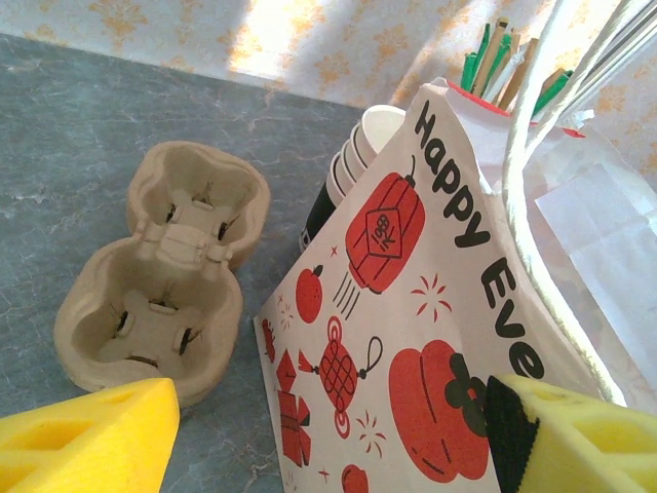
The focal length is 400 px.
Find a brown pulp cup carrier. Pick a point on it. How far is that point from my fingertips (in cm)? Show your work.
Where the fingertips would meet: at (328, 396), depth ≈ 9.4 cm
Brown pulp cup carrier: at (151, 308), depth ≈ 29.8 cm
Ahead = object depth - fingertip depth = 29.8 - 9.4 = 20.4 cm
Right of the fingertips ≈ -12.9 cm
Down from the fingertips ≈ 1.1 cm
Total distance = sqrt(ahead^2 + right^2 + down^2) = sqrt(20.4^2 + (-12.9)^2 + 1.1^2) = 24.2 cm
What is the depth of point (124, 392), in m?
0.083
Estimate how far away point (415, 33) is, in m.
0.591
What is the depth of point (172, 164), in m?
0.344
